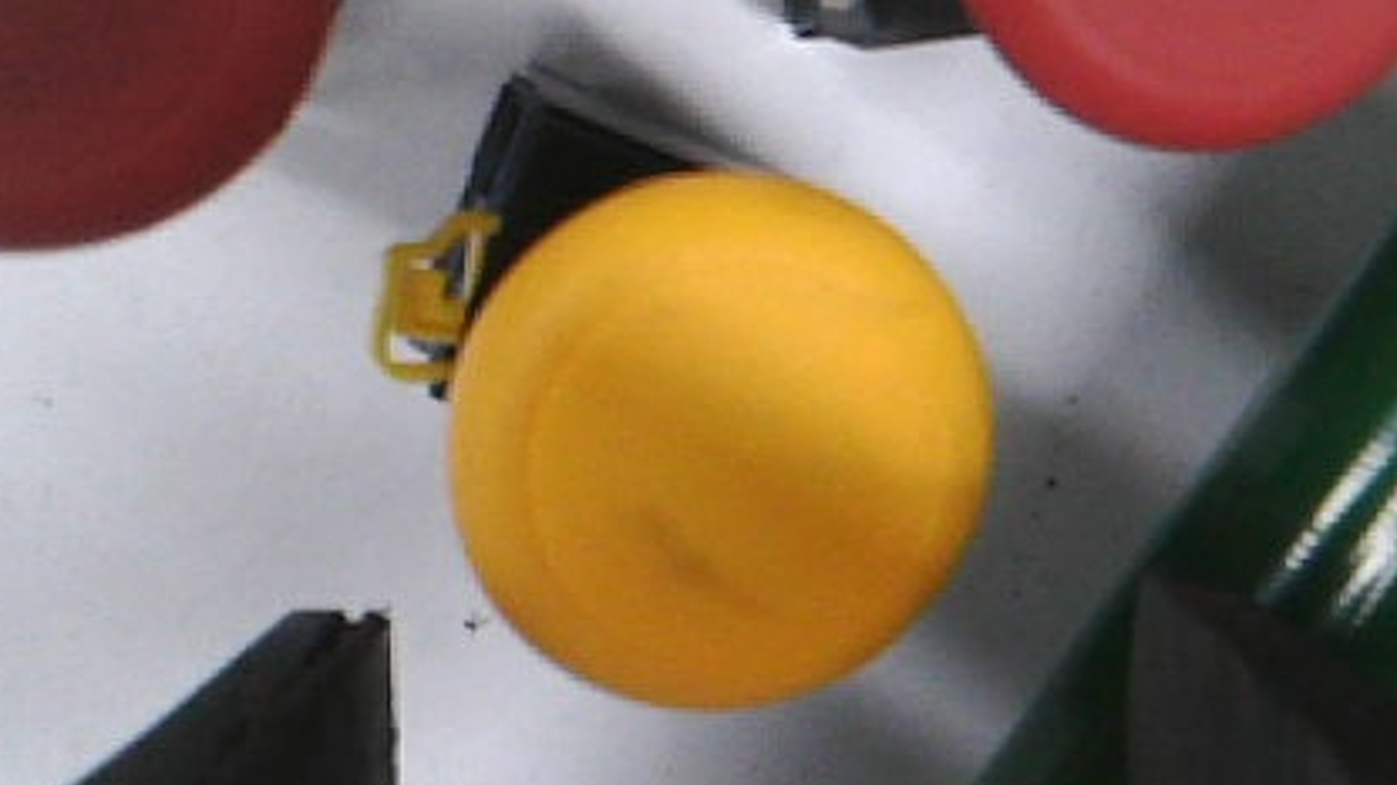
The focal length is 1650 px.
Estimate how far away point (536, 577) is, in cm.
11.3
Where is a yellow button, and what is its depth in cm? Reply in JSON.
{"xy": [725, 422], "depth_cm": 11.2}
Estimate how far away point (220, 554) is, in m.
0.184
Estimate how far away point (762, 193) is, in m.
0.112
